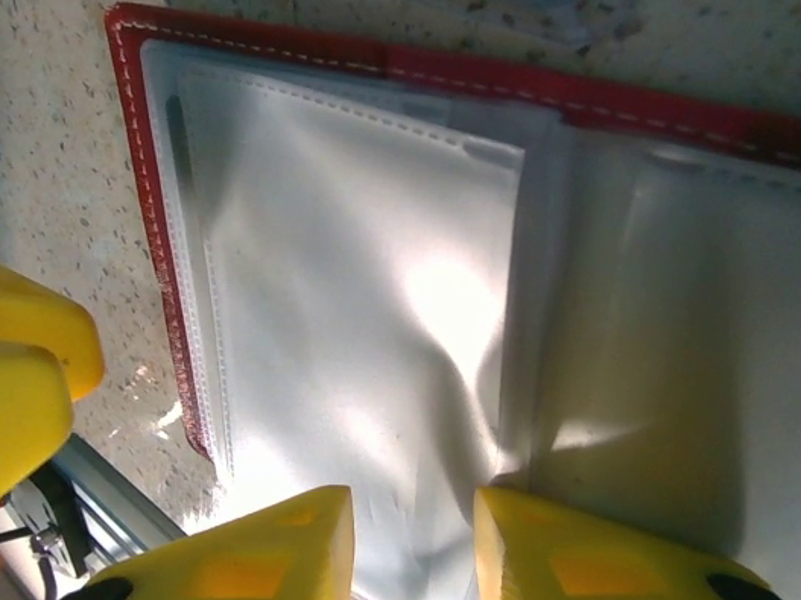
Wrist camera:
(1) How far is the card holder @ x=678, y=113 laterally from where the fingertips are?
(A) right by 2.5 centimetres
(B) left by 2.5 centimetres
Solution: A
